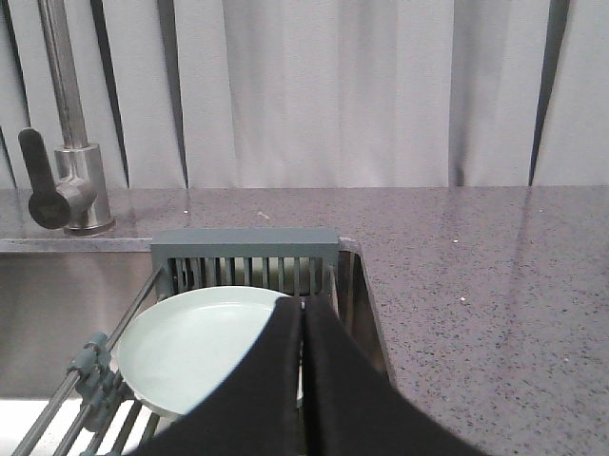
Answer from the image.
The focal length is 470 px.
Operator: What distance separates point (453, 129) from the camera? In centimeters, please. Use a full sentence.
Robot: Along the camera's viewing axis, point (453, 129) is 63.3 centimeters out.
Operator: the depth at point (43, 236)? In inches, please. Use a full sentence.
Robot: The camera sees point (43, 236) at a depth of 19.9 inches.
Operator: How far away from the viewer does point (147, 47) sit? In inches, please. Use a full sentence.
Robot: The range from the camera to point (147, 47) is 23.1 inches.
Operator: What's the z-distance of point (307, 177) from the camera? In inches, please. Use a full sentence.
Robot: Along the camera's viewing axis, point (307, 177) is 25.6 inches out.
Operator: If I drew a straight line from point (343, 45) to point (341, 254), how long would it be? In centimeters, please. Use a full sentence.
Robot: The 3D distance between point (343, 45) and point (341, 254) comes to 28.0 centimeters.
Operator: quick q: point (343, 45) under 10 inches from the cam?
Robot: nope
